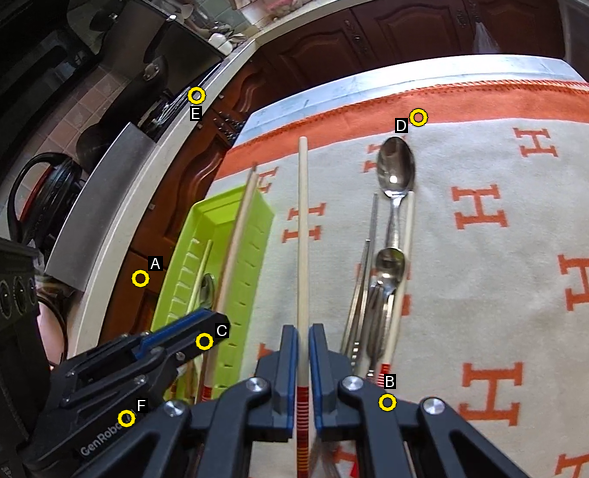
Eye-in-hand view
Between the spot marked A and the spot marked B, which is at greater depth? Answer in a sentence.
For the spot marked A versus the spot marked B, the deeper object is the spot marked A.
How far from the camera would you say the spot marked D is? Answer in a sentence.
Measured from the camera, the spot marked D is 0.266 meters away.
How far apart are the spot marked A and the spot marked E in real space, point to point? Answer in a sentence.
The distance separating the spot marked A and the spot marked E is roughly 0.467 meters.
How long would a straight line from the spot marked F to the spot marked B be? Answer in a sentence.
A string stretched from the spot marked F to the spot marked B would measure 0.097 meters.
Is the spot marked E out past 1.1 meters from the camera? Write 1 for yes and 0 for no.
0
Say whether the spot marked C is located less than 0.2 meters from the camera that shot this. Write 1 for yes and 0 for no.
1
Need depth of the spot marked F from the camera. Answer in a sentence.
From where the picture was taken, the spot marked F is about 0.069 meters away.
